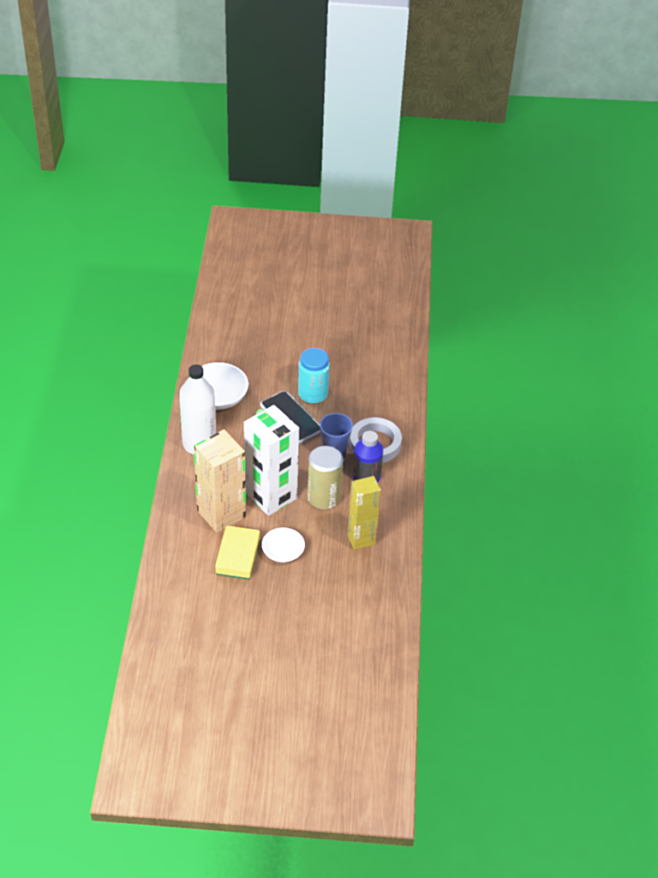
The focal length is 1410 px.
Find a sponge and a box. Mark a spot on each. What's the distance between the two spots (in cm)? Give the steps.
Sponge: at (237, 552), depth ≈ 268.2 cm
Box: at (363, 512), depth ≈ 265.5 cm
Difference across the image ≈ 25.2 cm
Depth difference = 268.2 - 265.5 = 2.7 cm
Total distance = √(difference across the image² + depth difference²) = √(25.2² + 2.7²) = 25.3 cm
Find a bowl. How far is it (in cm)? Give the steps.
Location: (283, 544)
Edges: (262, 545), (303, 545)
Size in the image = 303 - 262 = 41 px
Real size ≈ 7.9 cm
Depth = focal length · real size / size in the image = 1410 · 7.9 / 41 = 271.7 cm
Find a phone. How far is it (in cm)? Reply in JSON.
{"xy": [294, 414], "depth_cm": 296.2}
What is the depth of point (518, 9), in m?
4.865
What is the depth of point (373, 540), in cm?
273.0
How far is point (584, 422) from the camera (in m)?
4.179
